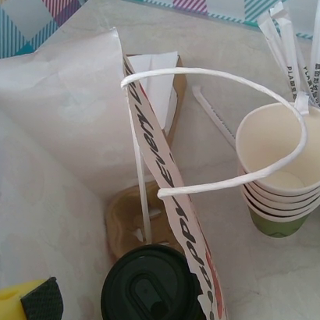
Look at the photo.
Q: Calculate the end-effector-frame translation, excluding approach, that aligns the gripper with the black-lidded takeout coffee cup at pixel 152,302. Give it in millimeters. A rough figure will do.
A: left: 47, down: 134
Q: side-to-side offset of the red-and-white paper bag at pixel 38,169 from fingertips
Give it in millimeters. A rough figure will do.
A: left: 154
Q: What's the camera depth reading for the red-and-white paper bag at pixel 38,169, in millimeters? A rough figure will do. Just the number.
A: 275
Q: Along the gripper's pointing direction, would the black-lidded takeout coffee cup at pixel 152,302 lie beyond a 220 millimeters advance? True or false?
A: False
